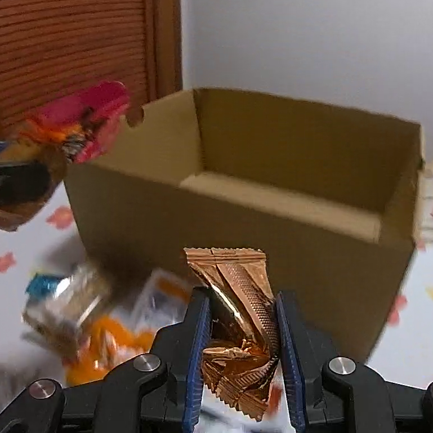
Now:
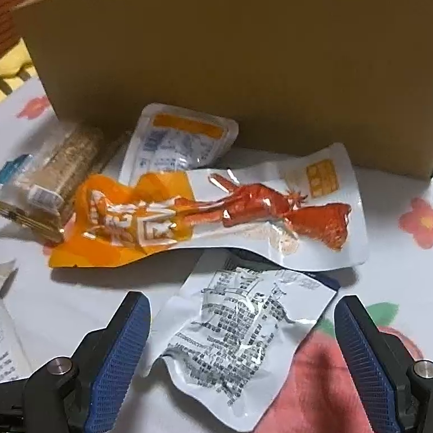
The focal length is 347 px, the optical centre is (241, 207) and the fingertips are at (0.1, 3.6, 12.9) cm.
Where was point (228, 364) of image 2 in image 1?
out of view
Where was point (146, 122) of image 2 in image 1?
[153, 284]
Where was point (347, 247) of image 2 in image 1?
[275, 415]
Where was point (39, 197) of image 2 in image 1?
[64, 325]
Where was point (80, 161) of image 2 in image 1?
[98, 301]
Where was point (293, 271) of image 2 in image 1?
[235, 425]
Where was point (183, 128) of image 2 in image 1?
[180, 297]
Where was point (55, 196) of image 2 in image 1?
[77, 327]
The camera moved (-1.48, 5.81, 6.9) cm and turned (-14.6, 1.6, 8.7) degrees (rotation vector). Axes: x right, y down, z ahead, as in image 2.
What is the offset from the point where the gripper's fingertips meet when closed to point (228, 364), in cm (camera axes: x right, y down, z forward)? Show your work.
Match in image 1: out of view, so can't triangulate
Depth by eye: about 11.7 cm
Right of the camera: about -0.5 cm
Down from the camera: about 5.7 cm
Offset = (right, down, depth) - fingertips = (-0.5, 5.7, 11.7) - (0.1, 3.6, 12.9) = (-0.6, 2.1, -1.2) cm
Between the fingers? maybe
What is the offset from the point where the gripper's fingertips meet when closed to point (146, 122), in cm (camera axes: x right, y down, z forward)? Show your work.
Match in image 1: (153, 284)
Lens distortion: too large to triangulate
Depth by eye: about 21.5 cm
Right of the camera: about -6.2 cm
Down from the camera: about -5.5 cm
Offset = (right, down, depth) - fingertips = (-6.2, -5.5, 21.5) - (0.1, 3.6, 12.9) = (-6.3, -9.1, 8.6) cm
Between the fingers? no
